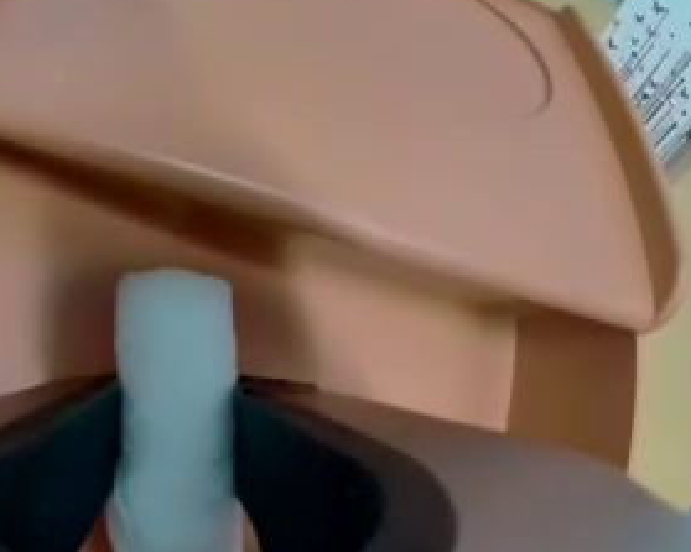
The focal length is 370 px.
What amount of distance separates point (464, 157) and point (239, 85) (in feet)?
0.206

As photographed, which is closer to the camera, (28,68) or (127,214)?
(28,68)

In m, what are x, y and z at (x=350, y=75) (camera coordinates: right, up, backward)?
(0.005, 0.055, -0.100)

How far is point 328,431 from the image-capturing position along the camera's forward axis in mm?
83

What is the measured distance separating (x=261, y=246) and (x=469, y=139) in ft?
0.255

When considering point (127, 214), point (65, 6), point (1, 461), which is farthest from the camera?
point (127, 214)

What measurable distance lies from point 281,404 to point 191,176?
60mm

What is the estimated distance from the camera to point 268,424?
0.304 feet

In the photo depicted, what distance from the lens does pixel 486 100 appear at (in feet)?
0.381

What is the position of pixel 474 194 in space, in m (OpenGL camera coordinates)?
(0.033, 0.019, -0.099)

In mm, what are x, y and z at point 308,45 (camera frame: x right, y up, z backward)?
(-6, 67, -99)

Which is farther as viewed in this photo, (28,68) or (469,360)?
(469,360)

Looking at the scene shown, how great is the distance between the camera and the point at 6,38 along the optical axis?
62mm

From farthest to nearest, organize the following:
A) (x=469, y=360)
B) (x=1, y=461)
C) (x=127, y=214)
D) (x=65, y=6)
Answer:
(x=469, y=360)
(x=127, y=214)
(x=65, y=6)
(x=1, y=461)

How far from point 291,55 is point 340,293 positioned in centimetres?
8.4

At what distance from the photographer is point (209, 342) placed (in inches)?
4.04

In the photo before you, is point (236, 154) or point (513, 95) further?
point (513, 95)

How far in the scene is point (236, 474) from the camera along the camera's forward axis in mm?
108

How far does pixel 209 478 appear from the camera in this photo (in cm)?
10.2

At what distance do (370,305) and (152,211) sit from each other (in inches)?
3.51

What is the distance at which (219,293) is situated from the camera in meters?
0.107

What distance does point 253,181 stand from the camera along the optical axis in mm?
78

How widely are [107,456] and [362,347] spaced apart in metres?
0.090
